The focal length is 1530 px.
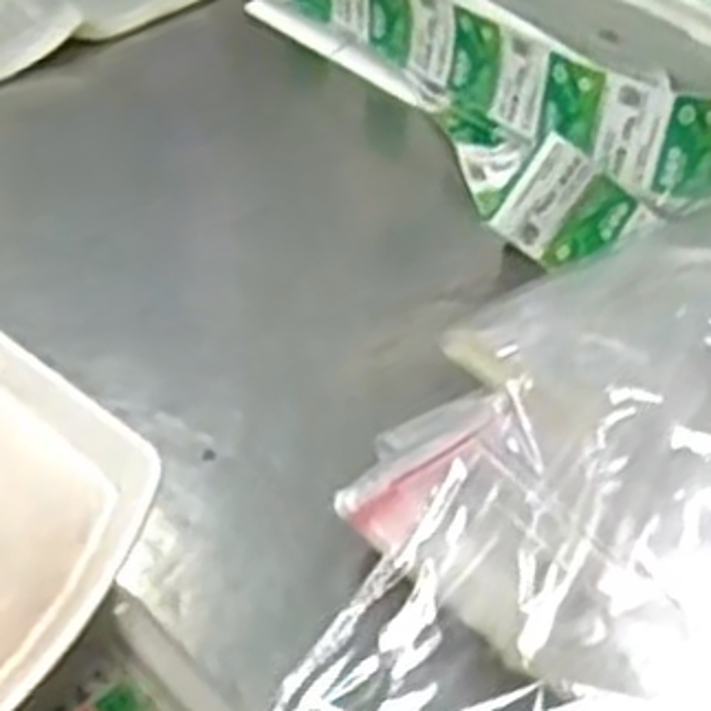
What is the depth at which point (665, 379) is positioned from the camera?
2.357 feet

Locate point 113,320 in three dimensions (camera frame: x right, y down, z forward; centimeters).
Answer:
(-14.2, -2.1, 90.6)

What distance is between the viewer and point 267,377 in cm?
82.5

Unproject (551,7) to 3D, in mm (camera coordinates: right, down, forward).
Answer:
(122, -217, 945)

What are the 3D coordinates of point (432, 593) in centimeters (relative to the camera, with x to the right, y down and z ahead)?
(3.3, 10.2, 66.0)

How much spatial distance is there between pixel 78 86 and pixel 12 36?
0.078 meters

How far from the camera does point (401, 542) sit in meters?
0.680

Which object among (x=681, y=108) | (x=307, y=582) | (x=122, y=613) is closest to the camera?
(x=122, y=613)

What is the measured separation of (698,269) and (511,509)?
19.4 cm

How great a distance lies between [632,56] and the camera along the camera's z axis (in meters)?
0.915

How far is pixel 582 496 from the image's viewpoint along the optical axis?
0.680 metres

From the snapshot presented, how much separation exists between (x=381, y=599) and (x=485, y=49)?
40.9cm

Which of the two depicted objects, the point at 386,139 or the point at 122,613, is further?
the point at 386,139

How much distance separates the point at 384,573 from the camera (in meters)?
0.672

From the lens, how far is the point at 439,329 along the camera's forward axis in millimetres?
840

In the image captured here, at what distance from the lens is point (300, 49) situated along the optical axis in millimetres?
1069

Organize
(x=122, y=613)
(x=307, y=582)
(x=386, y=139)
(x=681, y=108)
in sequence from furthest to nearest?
(x=386, y=139)
(x=681, y=108)
(x=307, y=582)
(x=122, y=613)

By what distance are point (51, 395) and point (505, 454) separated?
0.676ft

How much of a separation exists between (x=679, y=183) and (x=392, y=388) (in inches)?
8.83

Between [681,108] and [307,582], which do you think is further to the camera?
[681,108]

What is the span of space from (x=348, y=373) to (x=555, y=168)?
0.157 metres

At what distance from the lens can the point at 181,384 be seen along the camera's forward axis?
828mm
